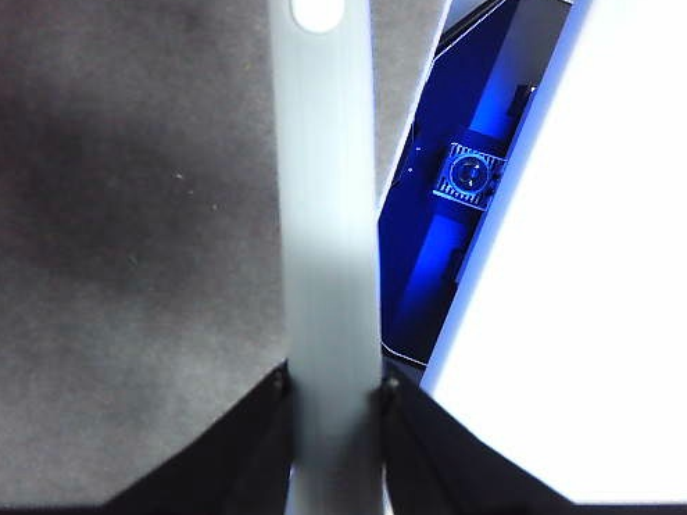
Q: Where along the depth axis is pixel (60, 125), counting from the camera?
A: 21.4 cm
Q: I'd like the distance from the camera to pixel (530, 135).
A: 22.5 cm
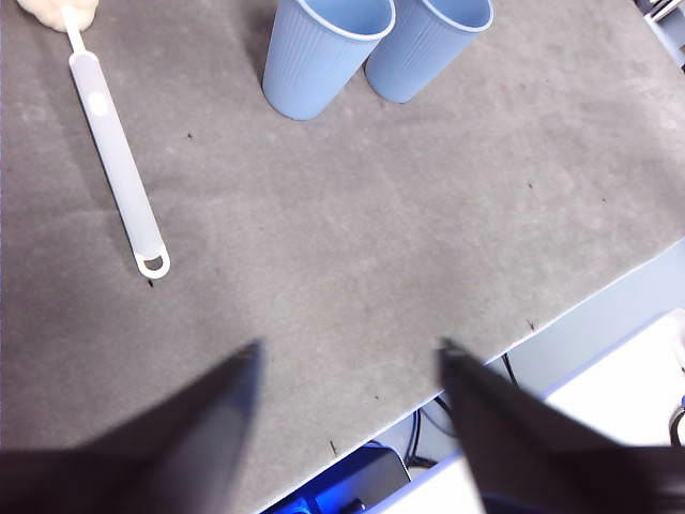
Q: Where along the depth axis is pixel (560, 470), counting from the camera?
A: 7.2 cm
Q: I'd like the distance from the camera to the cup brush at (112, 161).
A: 31.8 cm
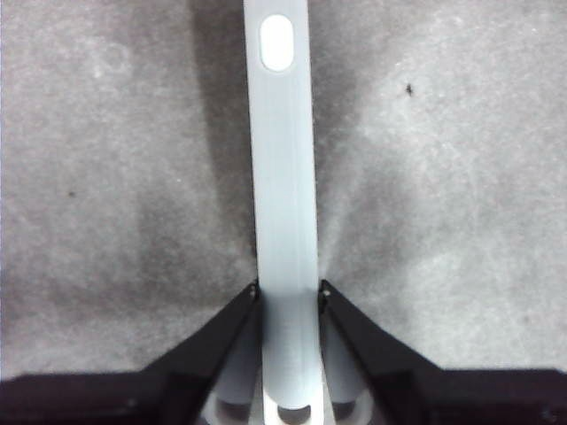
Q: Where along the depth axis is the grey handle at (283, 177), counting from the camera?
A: 11.5 cm
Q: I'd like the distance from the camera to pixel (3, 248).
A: 13.2 cm
